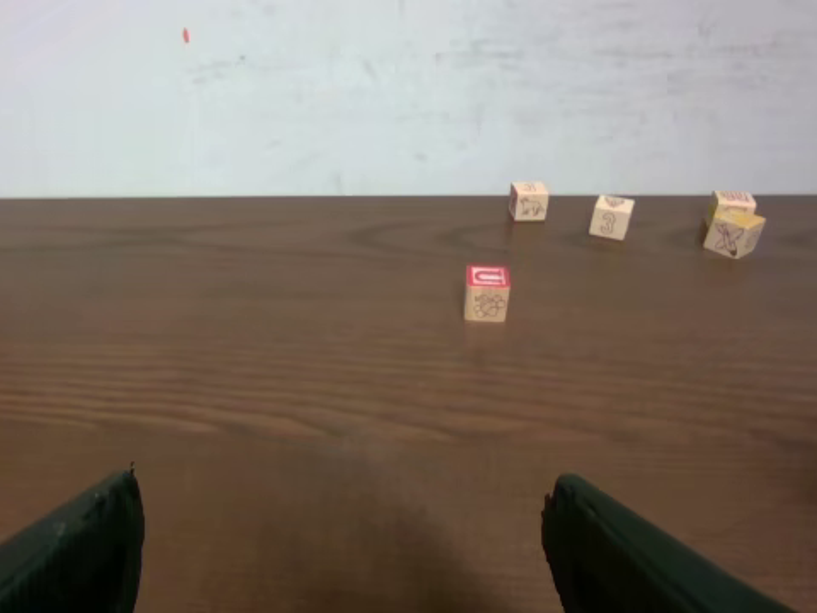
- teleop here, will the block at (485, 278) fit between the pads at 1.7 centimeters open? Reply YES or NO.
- NO.
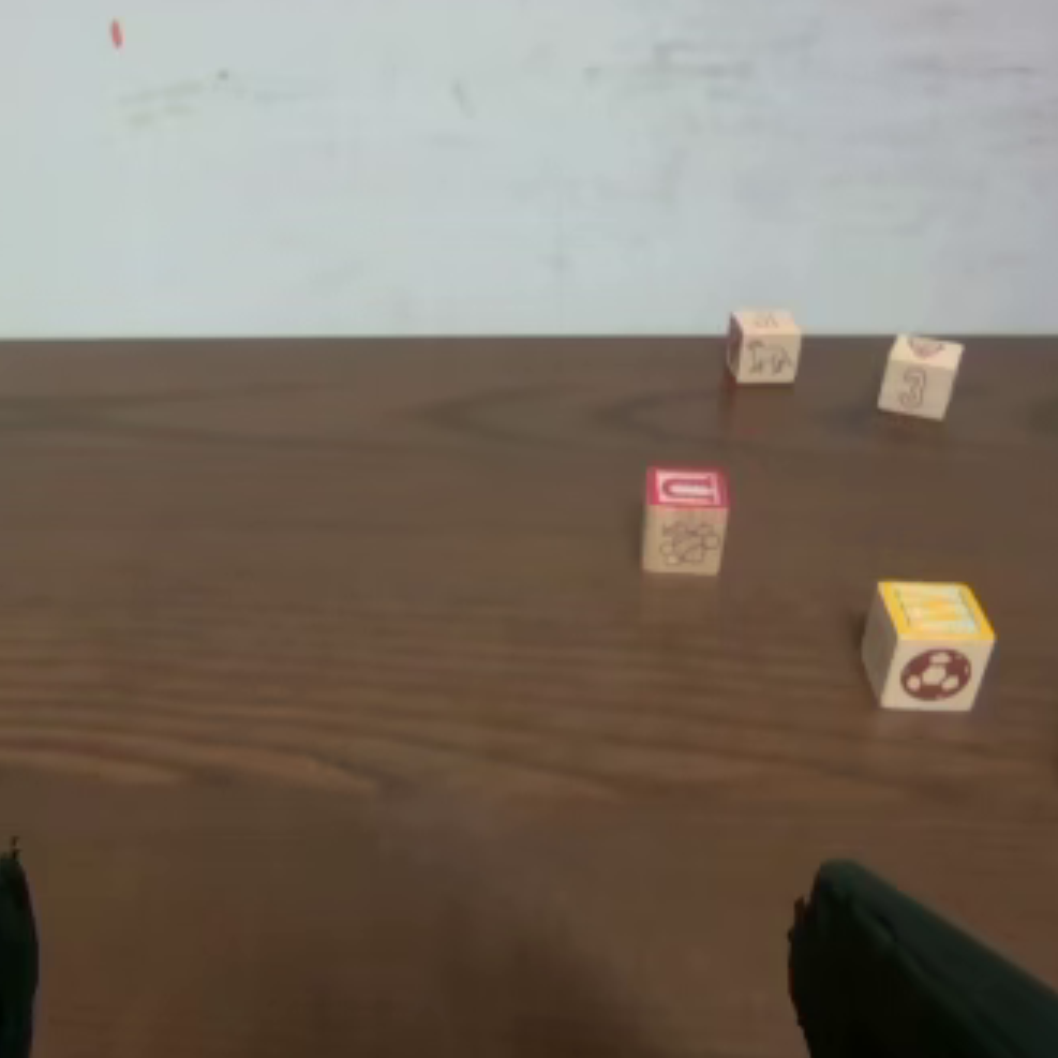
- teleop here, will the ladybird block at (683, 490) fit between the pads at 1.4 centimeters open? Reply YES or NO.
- NO.
